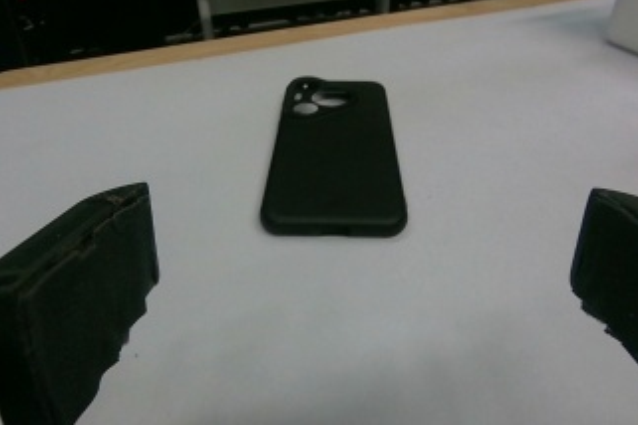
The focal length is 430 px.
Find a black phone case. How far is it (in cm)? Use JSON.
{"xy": [330, 157], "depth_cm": 26.2}
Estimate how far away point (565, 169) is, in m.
0.268
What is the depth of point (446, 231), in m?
0.228
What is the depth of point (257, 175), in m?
0.265
